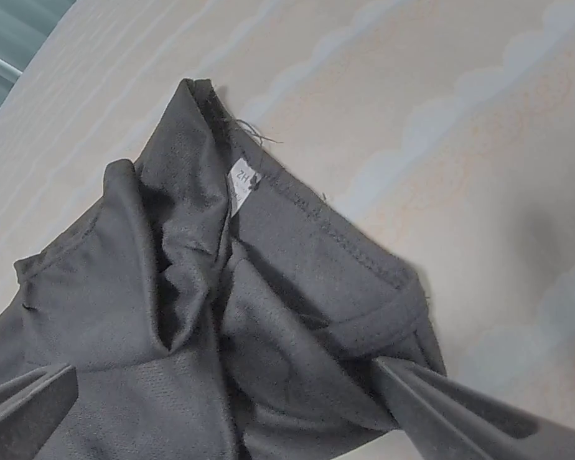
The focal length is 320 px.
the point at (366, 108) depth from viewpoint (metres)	0.138
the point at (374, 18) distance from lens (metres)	0.150
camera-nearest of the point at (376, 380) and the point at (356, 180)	point at (376, 380)
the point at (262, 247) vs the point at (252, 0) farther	point at (252, 0)
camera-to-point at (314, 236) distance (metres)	0.124
